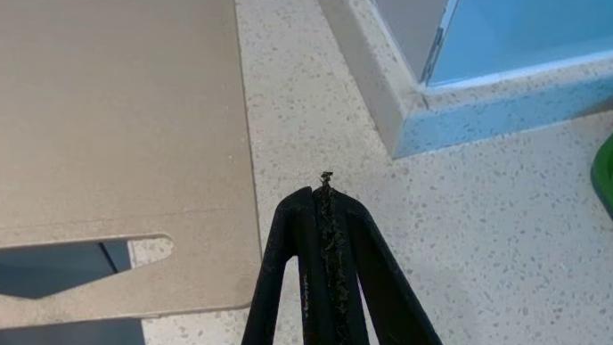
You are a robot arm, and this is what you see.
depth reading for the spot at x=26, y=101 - 0.379 m
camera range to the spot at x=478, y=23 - 0.318 m
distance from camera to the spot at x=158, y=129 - 0.372 m
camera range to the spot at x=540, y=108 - 0.380 m
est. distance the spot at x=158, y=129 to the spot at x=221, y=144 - 0.043 m
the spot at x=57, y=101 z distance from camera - 0.380 m
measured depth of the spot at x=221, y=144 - 0.369 m
